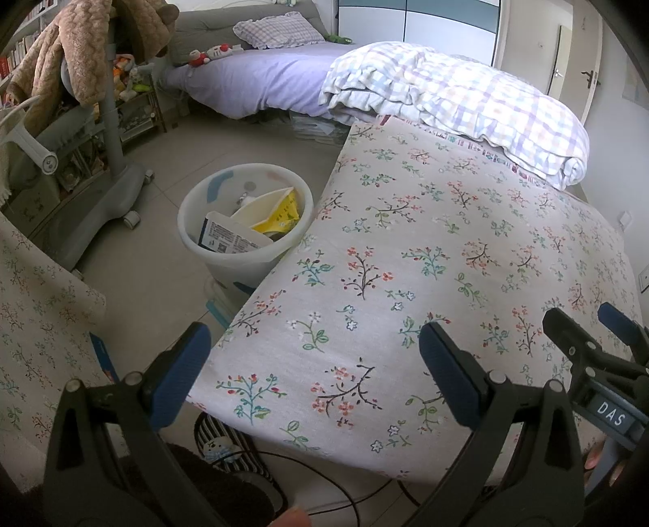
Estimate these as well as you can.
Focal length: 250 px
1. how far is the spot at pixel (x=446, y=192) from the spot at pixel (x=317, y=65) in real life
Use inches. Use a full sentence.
The distance from the spot at pixel (x=317, y=65) to the spot at pixel (x=446, y=192) is 24.2 in.
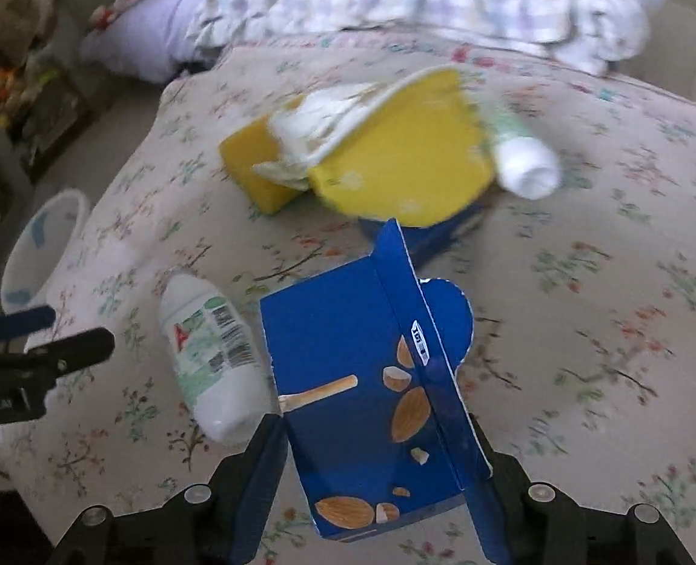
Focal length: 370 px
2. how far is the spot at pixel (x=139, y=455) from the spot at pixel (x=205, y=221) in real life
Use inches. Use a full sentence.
The distance from the spot at pixel (x=205, y=221) to the spot at pixel (x=139, y=455) is 6.9 in.
